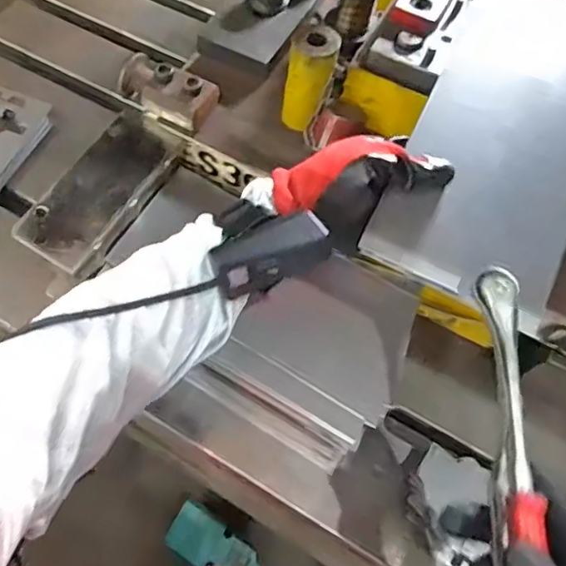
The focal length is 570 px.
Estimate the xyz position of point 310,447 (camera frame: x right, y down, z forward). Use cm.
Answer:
(2.2, 14.5, 53.6)

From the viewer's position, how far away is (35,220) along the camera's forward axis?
469 mm

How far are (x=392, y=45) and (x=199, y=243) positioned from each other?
25.8cm

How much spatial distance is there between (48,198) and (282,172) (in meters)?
0.222

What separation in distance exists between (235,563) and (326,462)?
0.810 metres

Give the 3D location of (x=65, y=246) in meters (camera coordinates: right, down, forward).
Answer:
(-0.185, -0.031, 0.471)

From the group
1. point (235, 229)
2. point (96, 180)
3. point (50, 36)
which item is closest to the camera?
point (235, 229)

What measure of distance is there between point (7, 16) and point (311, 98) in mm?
606

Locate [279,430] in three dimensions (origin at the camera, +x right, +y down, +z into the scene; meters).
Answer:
(-0.005, 0.131, 0.535)

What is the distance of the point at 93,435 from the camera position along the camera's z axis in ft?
1.049

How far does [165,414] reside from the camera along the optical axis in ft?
1.859

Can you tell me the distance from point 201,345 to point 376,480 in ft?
0.843

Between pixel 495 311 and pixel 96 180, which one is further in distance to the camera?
pixel 96 180

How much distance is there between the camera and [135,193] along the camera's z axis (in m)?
0.497

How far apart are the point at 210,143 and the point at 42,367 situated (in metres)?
0.289

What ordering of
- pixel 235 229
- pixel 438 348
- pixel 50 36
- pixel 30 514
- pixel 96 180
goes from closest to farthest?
pixel 30 514 < pixel 235 229 < pixel 96 180 < pixel 438 348 < pixel 50 36

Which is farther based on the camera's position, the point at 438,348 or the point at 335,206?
the point at 438,348

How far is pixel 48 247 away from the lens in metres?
0.464

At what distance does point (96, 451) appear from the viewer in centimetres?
33.8

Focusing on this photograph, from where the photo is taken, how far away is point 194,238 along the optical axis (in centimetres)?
36.7

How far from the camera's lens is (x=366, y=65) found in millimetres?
492

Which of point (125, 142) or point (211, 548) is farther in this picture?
point (211, 548)

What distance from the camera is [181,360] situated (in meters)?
0.366
